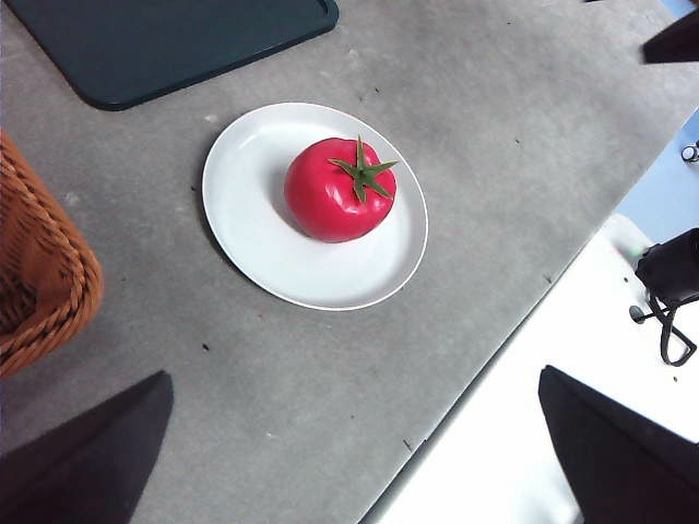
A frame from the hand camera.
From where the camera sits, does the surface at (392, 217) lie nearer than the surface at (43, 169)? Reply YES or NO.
NO
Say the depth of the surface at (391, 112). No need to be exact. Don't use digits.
nineteen inches
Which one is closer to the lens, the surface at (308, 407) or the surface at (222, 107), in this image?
the surface at (308, 407)
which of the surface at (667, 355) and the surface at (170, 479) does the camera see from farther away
the surface at (667, 355)
